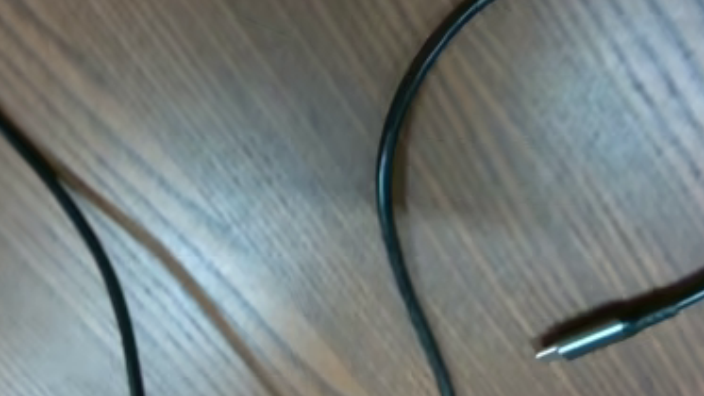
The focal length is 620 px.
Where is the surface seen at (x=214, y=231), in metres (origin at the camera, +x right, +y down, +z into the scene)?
(-0.049, 0.012, 0.212)

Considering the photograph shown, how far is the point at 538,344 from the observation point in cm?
20.8

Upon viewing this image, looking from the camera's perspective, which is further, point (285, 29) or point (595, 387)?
point (595, 387)

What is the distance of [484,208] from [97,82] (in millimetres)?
132

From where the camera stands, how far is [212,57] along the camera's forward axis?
0.190 metres

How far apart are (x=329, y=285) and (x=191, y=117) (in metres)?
0.073

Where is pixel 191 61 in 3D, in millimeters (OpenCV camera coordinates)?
(-51, -43, 192)

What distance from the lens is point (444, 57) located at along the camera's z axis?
0.180 m

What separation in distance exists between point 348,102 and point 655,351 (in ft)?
0.415

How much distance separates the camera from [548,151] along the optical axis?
18.6 cm

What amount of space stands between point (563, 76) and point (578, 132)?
17 mm

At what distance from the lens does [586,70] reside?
17.7 cm

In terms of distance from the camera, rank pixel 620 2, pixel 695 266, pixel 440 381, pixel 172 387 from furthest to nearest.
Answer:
pixel 172 387 > pixel 440 381 > pixel 695 266 > pixel 620 2

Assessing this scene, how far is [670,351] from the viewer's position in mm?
202

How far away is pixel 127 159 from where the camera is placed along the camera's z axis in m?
0.207

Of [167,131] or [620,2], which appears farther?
[167,131]

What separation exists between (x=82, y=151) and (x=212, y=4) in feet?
0.234

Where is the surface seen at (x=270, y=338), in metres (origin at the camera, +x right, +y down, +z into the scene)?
(-0.030, 0.052, 0.224)

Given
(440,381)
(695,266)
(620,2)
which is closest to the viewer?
(620,2)

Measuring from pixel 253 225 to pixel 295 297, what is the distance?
1.19 inches

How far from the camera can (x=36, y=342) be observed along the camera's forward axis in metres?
0.244

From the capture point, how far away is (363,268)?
20.8 centimetres

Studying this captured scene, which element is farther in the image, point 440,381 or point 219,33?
point 440,381
